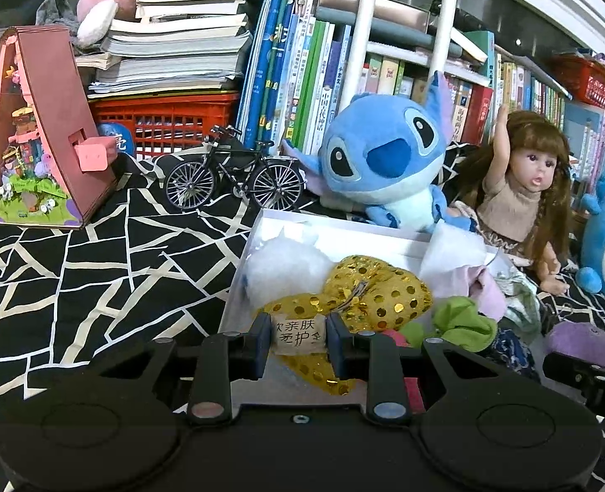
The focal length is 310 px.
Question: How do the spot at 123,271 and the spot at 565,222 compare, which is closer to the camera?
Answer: The spot at 123,271, I think.

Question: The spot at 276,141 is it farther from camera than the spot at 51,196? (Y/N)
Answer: Y.

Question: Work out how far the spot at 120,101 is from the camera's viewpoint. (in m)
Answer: 0.33 m, roughly.

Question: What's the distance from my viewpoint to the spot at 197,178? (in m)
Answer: Close to 0.35 m.

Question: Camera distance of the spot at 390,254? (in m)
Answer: The camera is 0.32 m from the spot at 390,254.

